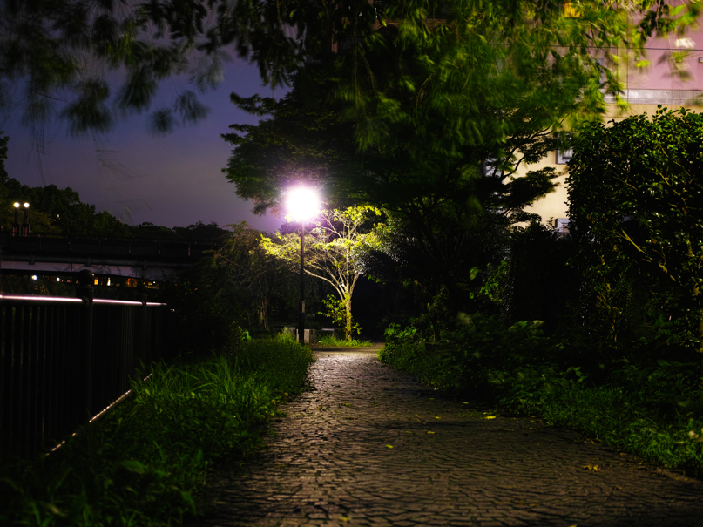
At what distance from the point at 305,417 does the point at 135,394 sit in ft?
6.97

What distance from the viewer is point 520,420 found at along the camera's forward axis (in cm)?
771

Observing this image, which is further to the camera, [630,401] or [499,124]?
[499,124]

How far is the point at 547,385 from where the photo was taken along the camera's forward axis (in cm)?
851

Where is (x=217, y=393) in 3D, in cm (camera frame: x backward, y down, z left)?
(-755, 156, 161)

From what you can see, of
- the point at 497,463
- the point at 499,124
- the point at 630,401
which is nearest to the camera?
the point at 497,463

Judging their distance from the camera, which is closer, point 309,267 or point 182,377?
point 182,377

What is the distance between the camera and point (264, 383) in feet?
30.3

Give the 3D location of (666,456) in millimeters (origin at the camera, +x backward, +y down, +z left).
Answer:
(-5400, 1645, -2693)

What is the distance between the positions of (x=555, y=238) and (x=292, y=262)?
20.7 meters

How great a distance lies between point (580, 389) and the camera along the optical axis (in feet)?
28.4

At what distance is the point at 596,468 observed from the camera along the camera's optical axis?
17.4 ft

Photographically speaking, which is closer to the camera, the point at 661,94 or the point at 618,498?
the point at 618,498

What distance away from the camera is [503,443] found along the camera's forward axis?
20.7ft

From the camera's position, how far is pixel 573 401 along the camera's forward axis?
7.98 metres

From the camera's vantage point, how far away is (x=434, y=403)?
9.22 meters

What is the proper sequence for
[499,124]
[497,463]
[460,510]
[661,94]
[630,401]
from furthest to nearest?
[661,94]
[499,124]
[630,401]
[497,463]
[460,510]

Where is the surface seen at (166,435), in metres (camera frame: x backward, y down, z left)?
(-5.54, 1.51, 1.63)

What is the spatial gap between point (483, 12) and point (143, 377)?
22.1 ft

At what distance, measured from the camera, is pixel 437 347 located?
1039 cm

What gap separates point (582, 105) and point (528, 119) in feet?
7.66

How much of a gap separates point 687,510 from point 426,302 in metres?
14.3

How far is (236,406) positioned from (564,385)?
4419 mm
